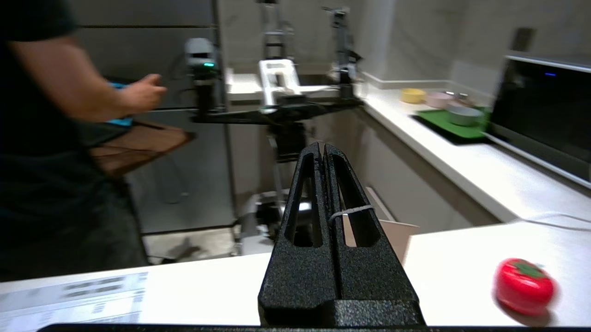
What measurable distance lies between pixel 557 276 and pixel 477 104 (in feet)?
3.661

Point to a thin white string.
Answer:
(351, 211)

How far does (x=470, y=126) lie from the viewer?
107.8 centimetres

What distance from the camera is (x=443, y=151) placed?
95.1cm

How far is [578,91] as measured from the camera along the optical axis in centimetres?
71.2

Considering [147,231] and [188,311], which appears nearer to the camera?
[188,311]

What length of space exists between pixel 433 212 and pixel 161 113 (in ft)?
4.147

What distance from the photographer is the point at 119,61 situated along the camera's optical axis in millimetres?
1343

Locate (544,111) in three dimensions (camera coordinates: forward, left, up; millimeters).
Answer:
(792, -656, 155)

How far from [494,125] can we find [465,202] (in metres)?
0.295

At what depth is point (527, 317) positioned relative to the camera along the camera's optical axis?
451mm

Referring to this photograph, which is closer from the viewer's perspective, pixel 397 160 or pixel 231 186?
pixel 397 160

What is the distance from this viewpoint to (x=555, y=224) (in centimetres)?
63.5

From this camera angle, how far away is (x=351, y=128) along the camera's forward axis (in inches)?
65.81

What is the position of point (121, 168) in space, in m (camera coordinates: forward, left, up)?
(0.940, 0.553, 0.005)

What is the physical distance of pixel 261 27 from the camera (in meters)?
1.799

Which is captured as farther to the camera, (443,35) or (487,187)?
(443,35)

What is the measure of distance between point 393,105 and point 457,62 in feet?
1.750
